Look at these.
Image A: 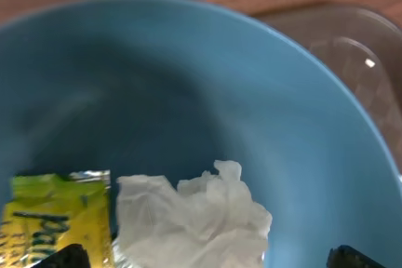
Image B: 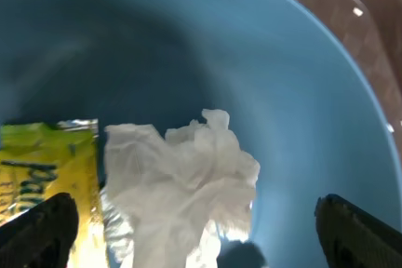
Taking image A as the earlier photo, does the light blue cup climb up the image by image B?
Yes.
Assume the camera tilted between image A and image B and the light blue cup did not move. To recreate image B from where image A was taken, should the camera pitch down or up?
Down.
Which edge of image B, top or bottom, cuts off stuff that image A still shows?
Top.
